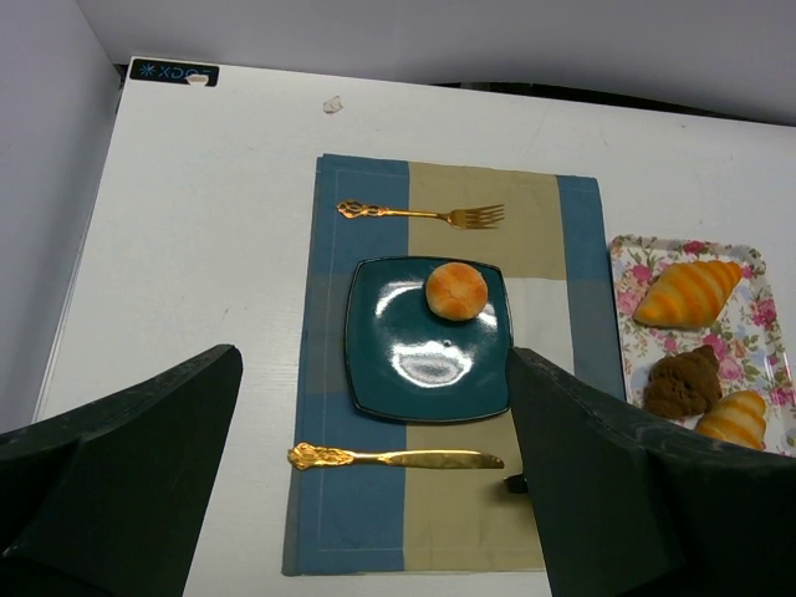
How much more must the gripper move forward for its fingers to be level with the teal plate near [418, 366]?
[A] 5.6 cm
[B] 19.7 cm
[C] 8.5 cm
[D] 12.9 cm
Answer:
[B]
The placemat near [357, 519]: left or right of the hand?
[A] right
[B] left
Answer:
[B]
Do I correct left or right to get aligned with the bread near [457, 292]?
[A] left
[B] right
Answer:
[B]
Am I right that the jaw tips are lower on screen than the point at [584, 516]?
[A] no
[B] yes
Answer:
[A]
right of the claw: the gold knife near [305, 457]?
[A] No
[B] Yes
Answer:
[A]
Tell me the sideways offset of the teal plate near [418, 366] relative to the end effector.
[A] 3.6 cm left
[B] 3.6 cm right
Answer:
[B]
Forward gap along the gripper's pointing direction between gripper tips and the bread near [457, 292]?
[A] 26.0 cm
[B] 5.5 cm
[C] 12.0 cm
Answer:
[A]
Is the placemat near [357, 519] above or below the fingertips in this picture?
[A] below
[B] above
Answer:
[A]
